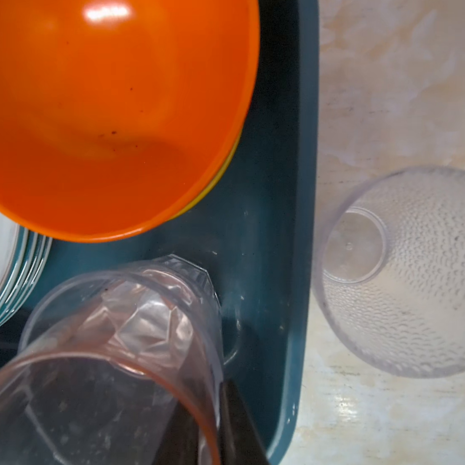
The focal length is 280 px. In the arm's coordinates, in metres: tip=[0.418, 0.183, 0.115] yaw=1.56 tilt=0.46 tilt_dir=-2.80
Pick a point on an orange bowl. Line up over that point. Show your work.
Orange bowl: at (85, 94)
Going straight down, the gripper lands at: (229, 308)
Offset right in the image ≈ -0.055 m
Offset up in the image ≈ 0.105 m
Image right, in the arm's axes = (cos(yaw), sin(yaw)) = (cos(1.56), sin(1.56)) = (0.011, 1.000)
Image up, in the arm's axes = (-sin(yaw), cos(yaw)) = (-1.000, 0.011)
Move = offset right × image right + offset up × image up = -0.055 × (0.011, 1.000) + 0.105 × (-1.000, 0.011) = (-0.106, -0.054) m
Goal = tip + move = (0.418, 0.183) + (-0.106, -0.054) = (0.312, 0.129) m
Length of the move = √((-0.106)² + (-0.054)²) = 0.119 m
Lined up before moving (within 0.02 m)? 0.119 ≥ 0.02, so no
